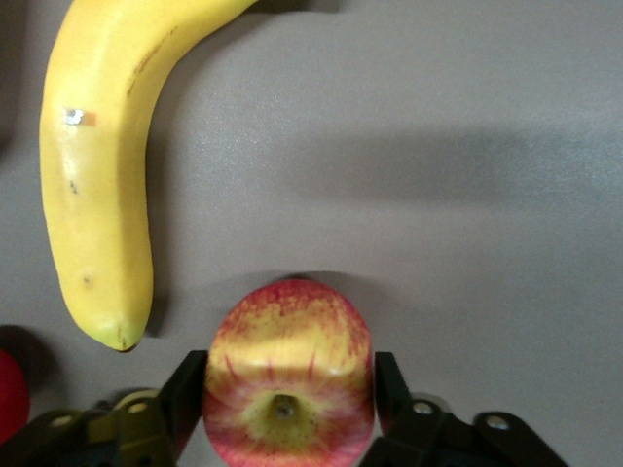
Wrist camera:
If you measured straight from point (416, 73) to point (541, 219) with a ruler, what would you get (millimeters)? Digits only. 86
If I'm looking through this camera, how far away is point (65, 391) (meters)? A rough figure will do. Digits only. 0.21
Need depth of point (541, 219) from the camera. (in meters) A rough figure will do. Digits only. 0.17
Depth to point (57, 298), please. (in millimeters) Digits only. 199
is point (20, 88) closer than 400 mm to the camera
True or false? true
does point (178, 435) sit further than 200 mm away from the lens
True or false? false
